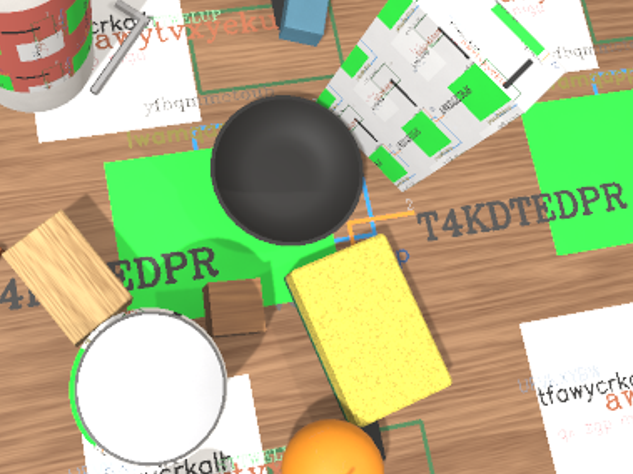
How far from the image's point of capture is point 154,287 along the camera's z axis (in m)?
0.53

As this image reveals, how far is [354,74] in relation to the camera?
1.688 feet

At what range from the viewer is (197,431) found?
395 millimetres

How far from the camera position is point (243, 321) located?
1.662ft

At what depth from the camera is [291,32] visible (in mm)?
575

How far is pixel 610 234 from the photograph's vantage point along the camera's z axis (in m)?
0.63

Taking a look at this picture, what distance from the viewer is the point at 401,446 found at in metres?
0.56

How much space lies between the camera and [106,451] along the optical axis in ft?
1.26

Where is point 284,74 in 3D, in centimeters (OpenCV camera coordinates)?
(-2.5, -12.3, 58.4)

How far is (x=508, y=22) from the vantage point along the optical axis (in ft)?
1.41

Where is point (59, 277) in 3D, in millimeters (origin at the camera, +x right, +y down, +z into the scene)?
(-164, 26, 475)
